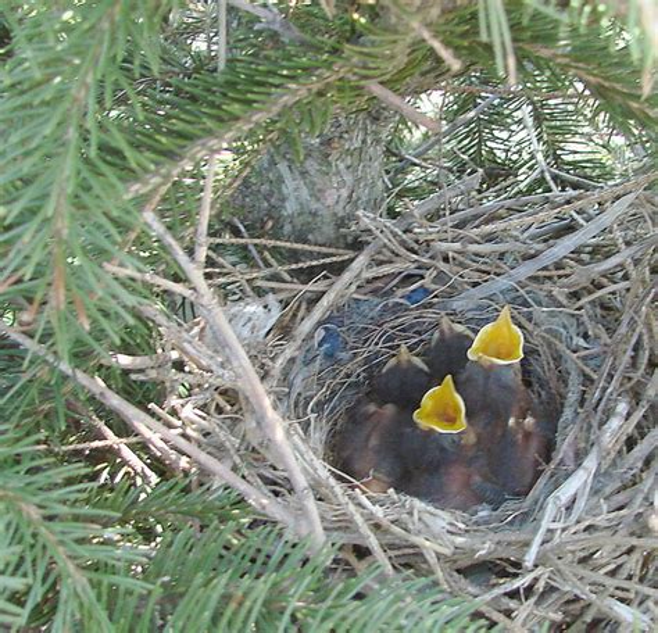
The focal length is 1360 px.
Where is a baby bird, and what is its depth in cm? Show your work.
Pixel: (503, 406)
Opposite edges: (489, 324), (519, 493)
Apparent size = sqrt((519 - 489)**2 + (493 - 324)**2) = 172 px
Physical size ~ 7.7 cm
Depth = focal length * physical size / apparent size = 1360 * 7.7 / 172 = 60.9 cm
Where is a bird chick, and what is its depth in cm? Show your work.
Pixel: (371, 446)
Opposite edges: (371, 490), (372, 403)
Apparent size = sqrt((372 - 371)**2 + (490 - 403)**2) = 87 px
Physical size ~ 3.9 cm
Depth = focal length * physical size / apparent size = 1360 * 3.9 / 87 = 61.0 cm
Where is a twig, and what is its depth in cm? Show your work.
Pixel: (576, 485)
Opposite edges: (524, 565), (628, 403)
Apparent size = sqrt((628 - 524)**2 + (565 - 403)**2) = 193 px
Physical size ~ 7.1 cm
Depth = focal length * physical size / apparent size = 1360 * 7.1 / 193 = 50.0 cm
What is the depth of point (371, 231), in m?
0.570
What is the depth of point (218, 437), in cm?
50.0
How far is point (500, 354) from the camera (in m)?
0.611
